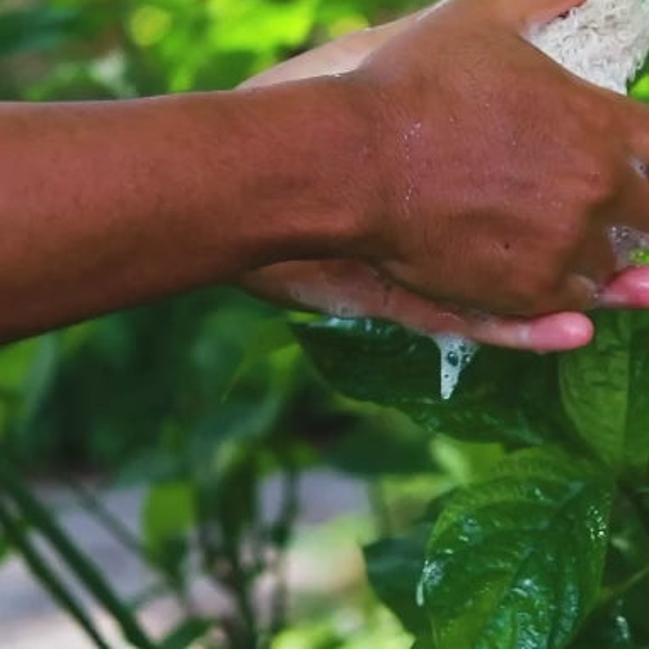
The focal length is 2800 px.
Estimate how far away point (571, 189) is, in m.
0.929
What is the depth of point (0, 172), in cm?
87.1
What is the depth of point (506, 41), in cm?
93.6
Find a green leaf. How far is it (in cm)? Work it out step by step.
Pixel: (419, 382)
Endpoints: (293, 331), (556, 416)
Size in the image = √((556 − 293)² + (416 − 331)²) = 276 px
Physical size ≈ 10.2 cm
Distance from the camera = focal length × physical size ÷ size in the image = 2800 × 10.2 ÷ 276 = 103.5 cm
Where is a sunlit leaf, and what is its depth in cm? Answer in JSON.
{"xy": [631, 380], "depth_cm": 101.7}
